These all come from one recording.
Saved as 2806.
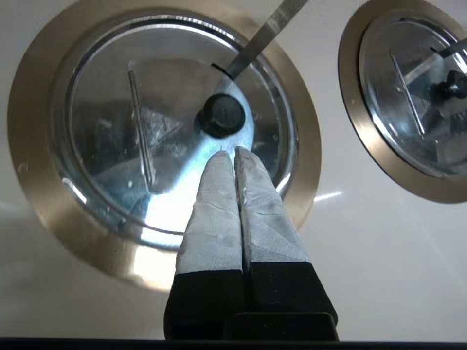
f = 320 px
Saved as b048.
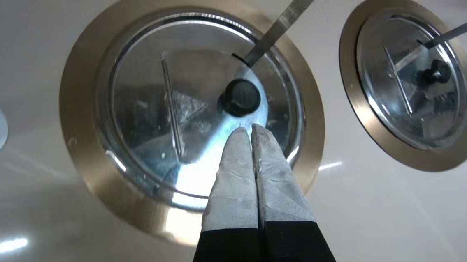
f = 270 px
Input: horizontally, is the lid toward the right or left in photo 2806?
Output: right
